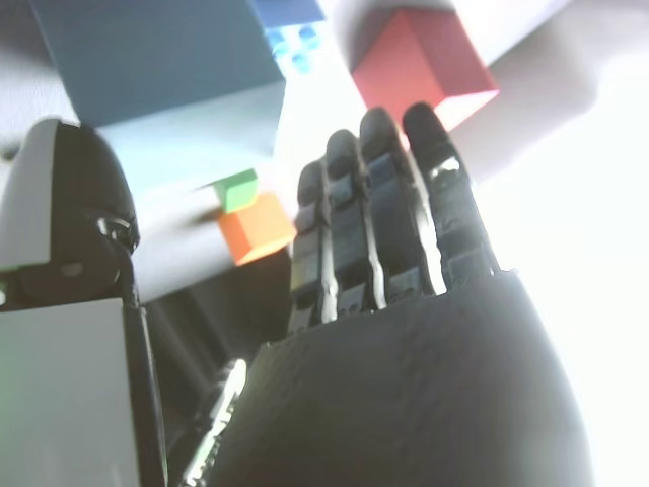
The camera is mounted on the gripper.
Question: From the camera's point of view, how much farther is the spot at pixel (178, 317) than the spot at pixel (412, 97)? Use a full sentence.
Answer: Along the optical axis, the spot at pixel (178, 317) is offset behind the spot at pixel (412, 97) by 0.756 m.

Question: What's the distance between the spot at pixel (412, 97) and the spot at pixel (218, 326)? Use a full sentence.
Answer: The distance separating the spot at pixel (412, 97) and the spot at pixel (218, 326) is roughly 0.924 m.

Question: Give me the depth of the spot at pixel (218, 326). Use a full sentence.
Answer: Measured from the camera, the spot at pixel (218, 326) is 0.975 m away.

